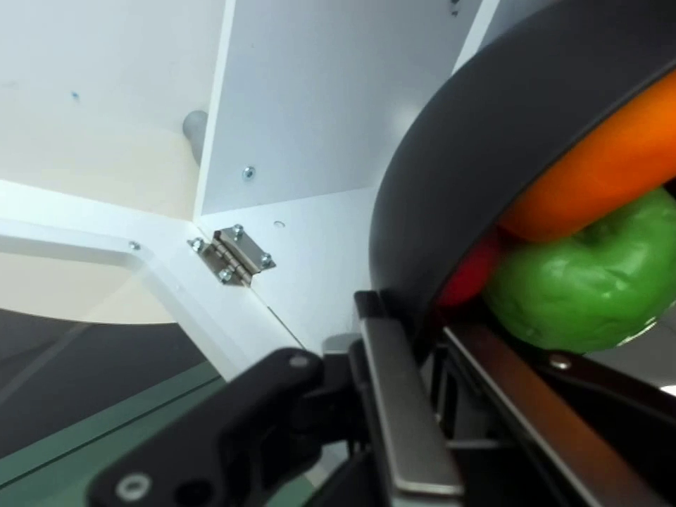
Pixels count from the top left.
Question: is the spot at (358, 163) more distant from the lens than the spot at (454, 227)
(Y/N)
Answer: Y

Question: Need depth of the spot at (243, 42) from the camera. I need it in m. Just the number.
Answer: 0.280

Question: Point to the dark bowl.
Answer: (469, 141)

Question: Locate a green apple-like toy with one point.
Answer: (596, 275)

